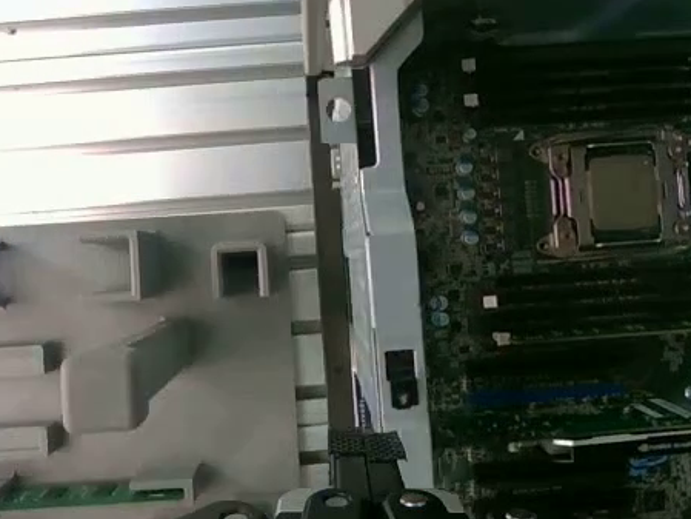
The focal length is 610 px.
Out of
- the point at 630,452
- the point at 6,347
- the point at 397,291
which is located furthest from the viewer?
the point at 6,347

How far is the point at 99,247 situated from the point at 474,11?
25.0cm

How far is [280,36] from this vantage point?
1.219ft

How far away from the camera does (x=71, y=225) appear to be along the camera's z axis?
35.9 cm

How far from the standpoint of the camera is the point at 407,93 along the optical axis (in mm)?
357

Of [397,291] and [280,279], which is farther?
[280,279]

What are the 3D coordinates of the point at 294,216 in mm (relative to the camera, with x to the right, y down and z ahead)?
(-31, -27, 374)

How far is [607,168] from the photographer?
0.359 m

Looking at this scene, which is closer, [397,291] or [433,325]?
[397,291]

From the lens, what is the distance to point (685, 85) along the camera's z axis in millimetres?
364

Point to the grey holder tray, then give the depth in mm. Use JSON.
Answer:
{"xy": [250, 416], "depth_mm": 368}

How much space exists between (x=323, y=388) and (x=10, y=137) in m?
0.247

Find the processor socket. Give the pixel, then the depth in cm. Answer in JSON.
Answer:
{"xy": [616, 196], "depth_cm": 36.0}

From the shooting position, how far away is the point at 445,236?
14.20 inches

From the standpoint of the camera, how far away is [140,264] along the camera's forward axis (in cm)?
32.9

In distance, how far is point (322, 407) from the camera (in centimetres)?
37.7

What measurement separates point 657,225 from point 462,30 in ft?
0.538

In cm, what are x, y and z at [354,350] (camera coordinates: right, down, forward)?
(0.5, 4.9, 33.3)

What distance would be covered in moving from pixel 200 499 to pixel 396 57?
0.279 meters
